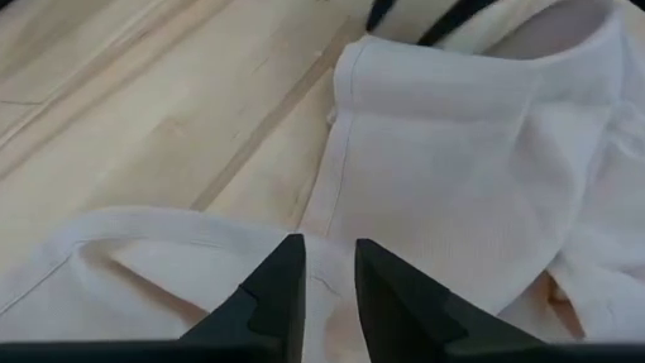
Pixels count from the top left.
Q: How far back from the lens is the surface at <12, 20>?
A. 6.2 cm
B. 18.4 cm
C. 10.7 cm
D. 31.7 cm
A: B
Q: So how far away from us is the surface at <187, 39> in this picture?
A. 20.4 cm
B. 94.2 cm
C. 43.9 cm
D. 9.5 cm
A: A
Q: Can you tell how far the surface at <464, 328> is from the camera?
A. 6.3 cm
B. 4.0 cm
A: A
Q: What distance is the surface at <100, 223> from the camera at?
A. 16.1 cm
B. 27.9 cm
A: A
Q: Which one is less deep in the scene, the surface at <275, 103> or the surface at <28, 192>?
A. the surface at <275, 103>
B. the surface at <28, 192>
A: B
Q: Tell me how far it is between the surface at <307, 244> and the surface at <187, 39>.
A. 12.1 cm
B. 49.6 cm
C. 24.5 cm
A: A
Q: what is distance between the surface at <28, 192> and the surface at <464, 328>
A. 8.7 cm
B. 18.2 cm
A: B
